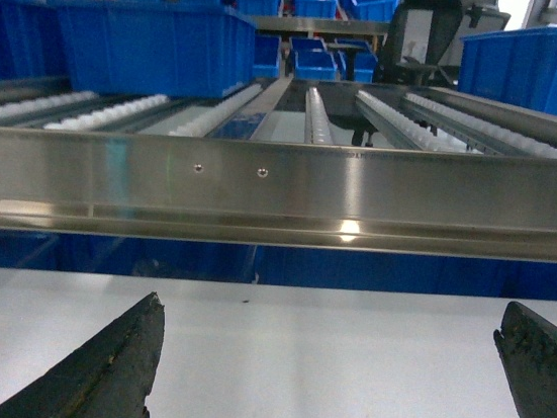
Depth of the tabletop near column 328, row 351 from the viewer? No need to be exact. Close to 385 millimetres.
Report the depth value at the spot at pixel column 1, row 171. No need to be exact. Somewhere near 377 millimetres.
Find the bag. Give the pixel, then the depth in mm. I don't see the bag anywhere in the frame.
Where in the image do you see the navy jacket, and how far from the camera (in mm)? I'd need a view that shows the navy jacket, and this one doesn't.
